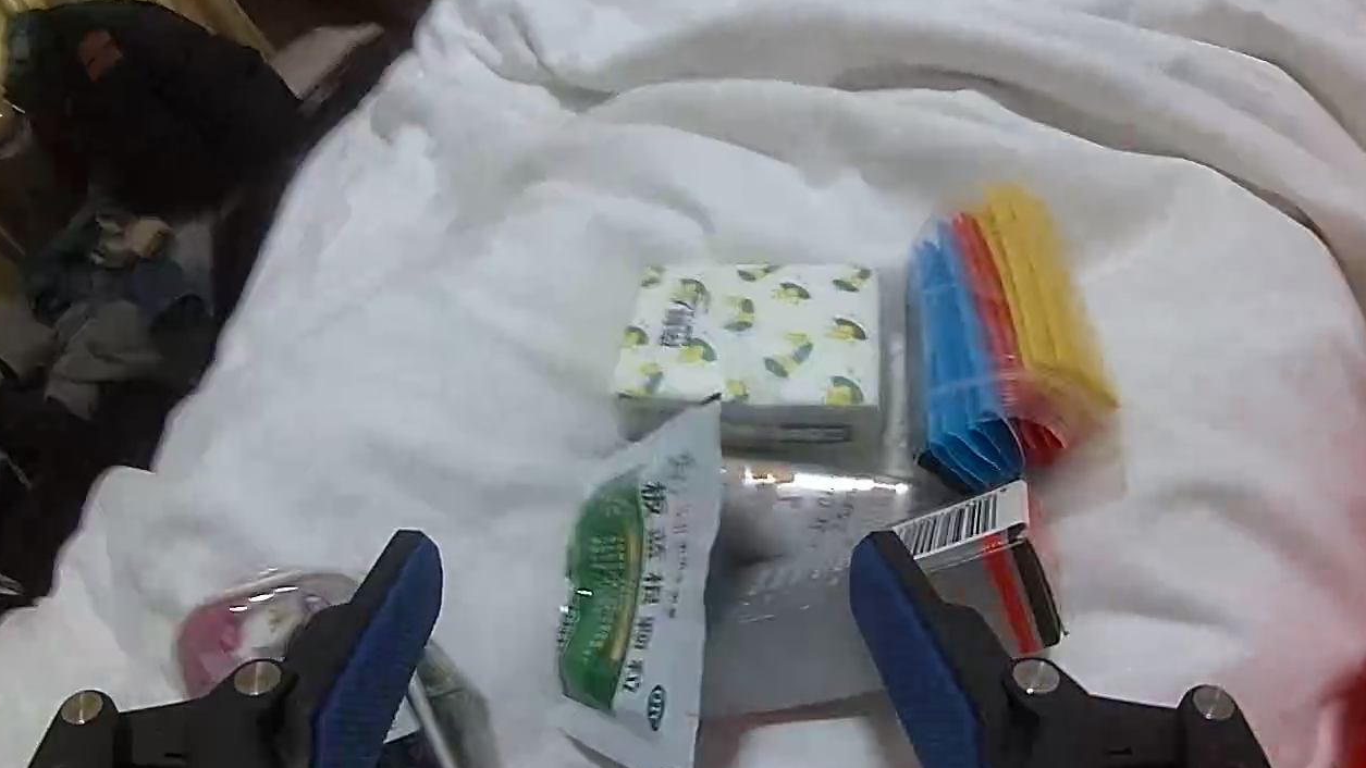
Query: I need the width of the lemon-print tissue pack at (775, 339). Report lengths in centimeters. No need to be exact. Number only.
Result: 7
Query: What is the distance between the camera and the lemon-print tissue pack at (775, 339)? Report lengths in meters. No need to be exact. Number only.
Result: 0.17
